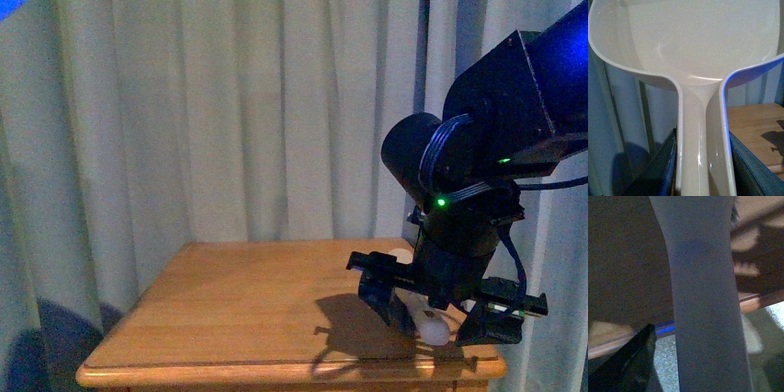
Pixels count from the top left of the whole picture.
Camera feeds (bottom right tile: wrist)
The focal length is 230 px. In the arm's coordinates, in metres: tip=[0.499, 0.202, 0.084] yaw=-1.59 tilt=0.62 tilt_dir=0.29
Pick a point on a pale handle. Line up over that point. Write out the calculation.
Pale handle: at (704, 285)
Spot straight below the gripper: (727, 333)
Gap right in the picture ≈ -0.006 m
Gap up in the picture ≈ 0.020 m
Picture right, in the arm's axes = (cos(yaw), sin(yaw)) = (cos(-1.59), sin(-1.59)) = (-0.019, -1.000)
Picture up, in the arm's axes = (-sin(yaw), cos(yaw)) = (1.000, -0.019)
Move = gap right × picture right + gap up × picture up = -0.006 × (-0.019, -1.000) + 0.020 × (1.000, -0.019) = (0.020, 0.006) m
Target = tip + move = (0.499, 0.202) + (0.020, 0.006) = (0.519, 0.208) m
Distance to move = √(0.020² + 0.006²) = 0.021 m
Lined up before moving (within 0.02 m)? 0.021 ≥ 0.02, so no
